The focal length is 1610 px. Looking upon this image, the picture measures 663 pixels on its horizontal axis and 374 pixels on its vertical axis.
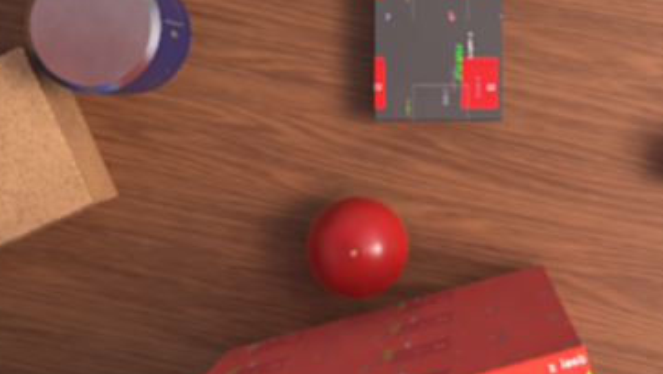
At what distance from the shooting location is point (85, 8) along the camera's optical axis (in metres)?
0.88

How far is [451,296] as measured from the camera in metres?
0.95

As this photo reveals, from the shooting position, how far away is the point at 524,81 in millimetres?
973

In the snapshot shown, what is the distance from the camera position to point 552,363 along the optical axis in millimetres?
657

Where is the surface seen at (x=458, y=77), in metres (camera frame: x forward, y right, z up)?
(0.949, 0.075, 0.064)

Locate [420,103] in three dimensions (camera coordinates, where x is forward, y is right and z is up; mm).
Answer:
(951, 52, 49)

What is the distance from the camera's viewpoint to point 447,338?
30.87 inches

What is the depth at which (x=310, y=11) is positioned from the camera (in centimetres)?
98.1

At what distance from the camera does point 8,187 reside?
929 mm

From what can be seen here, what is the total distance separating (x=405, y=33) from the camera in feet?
3.12

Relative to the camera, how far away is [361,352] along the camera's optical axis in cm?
81.9
